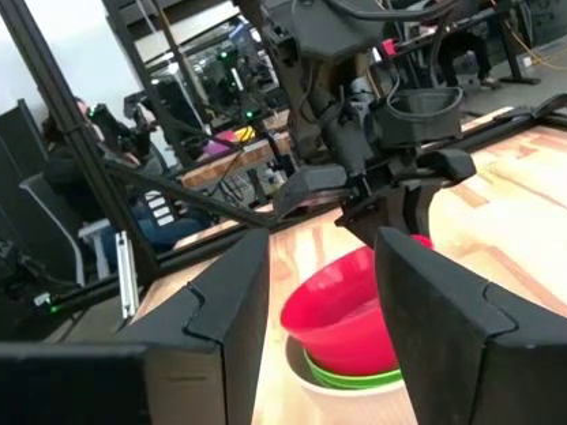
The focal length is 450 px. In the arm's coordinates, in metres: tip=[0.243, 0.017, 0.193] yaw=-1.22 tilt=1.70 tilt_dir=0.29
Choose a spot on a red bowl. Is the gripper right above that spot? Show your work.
Red bowl: pixel (355, 352)
Where the gripper would land: below the image
Gap right in the image ≈ -0.022 m
Gap up in the image ≈ 0.134 m
Image right, in the arm's axes = (cos(yaw), sin(yaw)) = (cos(-1.22), sin(-1.22)) = (0.344, -0.939)
Image up, in the arm's axes = (-sin(yaw), cos(yaw)) = (0.939, 0.344)
Move = gap right × image right + gap up × image up = -0.022 × (0.344, -0.939) + 0.134 × (0.939, 0.344) = (0.118, 0.067) m
Goal = tip + move = (0.243, 0.017) + (0.118, 0.067) = (0.361, 0.084) m
Distance to move = √(0.118² + 0.067²) = 0.136 m
Lined up (within 0.02 m)? 0.136 ≥ 0.02, so no
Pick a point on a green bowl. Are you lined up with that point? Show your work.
Green bowl: pixel (337, 382)
Where the gripper would land: below the image
Gap right in the image ≈ -0.041 m
Gap up in the image ≈ 0.136 m
Image right, in the arm's axes = (cos(yaw), sin(yaw)) = (cos(-1.22), sin(-1.22)) = (0.344, -0.939)
Image up, in the arm's axes = (-sin(yaw), cos(yaw)) = (0.939, 0.344)
Move = gap right × image right + gap up × image up = -0.041 × (0.344, -0.939) + 0.136 × (0.939, 0.344) = (0.114, 0.085) m
Goal = tip + move = (0.243, 0.017) + (0.114, 0.085) = (0.357, 0.102) m
Distance to move = √(0.114² + 0.085²) = 0.142 m
Lined up (within 0.02 m)? 0.142 ≥ 0.02, so no
